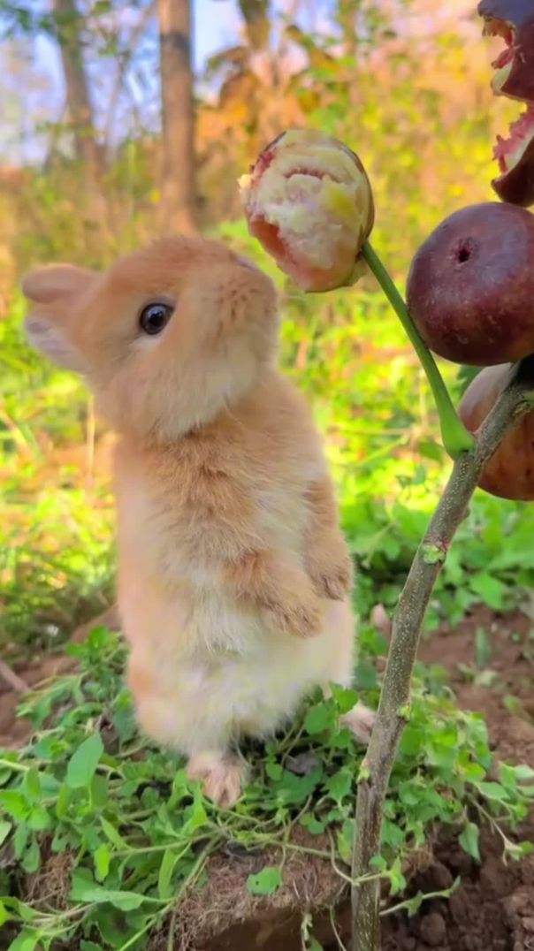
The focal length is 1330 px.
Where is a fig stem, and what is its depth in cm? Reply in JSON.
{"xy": [429, 362], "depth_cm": 34.3}
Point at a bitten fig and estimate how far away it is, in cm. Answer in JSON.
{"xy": [309, 208], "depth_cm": 33.4}
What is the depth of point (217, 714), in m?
0.464
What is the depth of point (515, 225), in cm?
32.4
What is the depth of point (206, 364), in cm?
43.2
